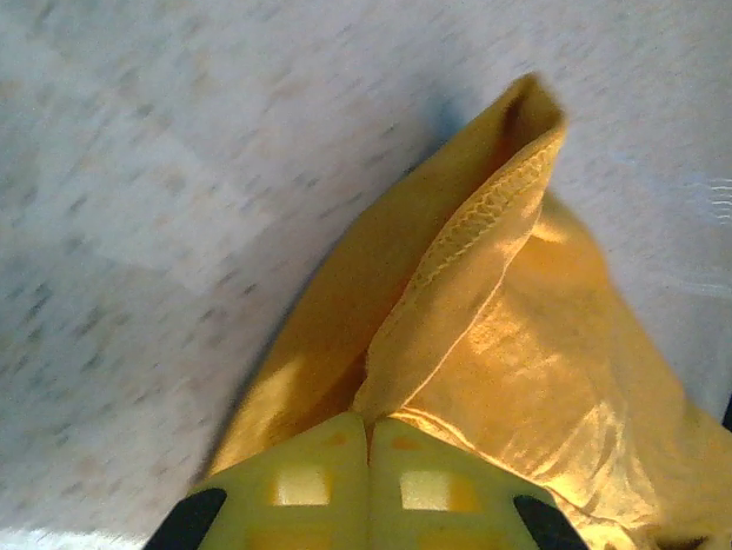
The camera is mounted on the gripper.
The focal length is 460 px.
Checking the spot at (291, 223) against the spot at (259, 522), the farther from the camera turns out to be the spot at (291, 223).
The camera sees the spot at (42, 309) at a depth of 8 cm.
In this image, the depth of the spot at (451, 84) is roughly 15 cm.
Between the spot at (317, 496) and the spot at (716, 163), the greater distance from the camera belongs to the spot at (716, 163).
